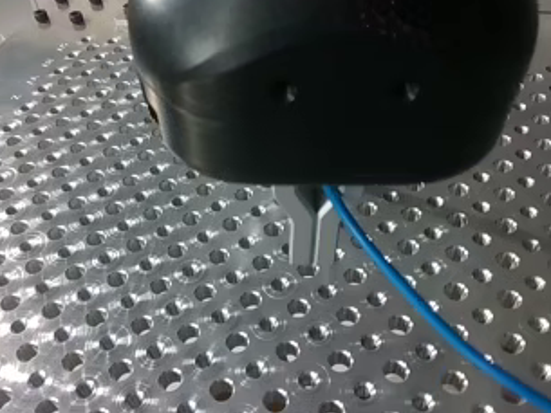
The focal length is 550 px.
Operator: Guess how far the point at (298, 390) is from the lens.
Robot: 19.6 cm
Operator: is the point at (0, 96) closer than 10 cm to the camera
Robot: no
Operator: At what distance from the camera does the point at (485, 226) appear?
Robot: 24.4 cm
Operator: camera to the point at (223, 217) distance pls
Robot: 25.9 cm
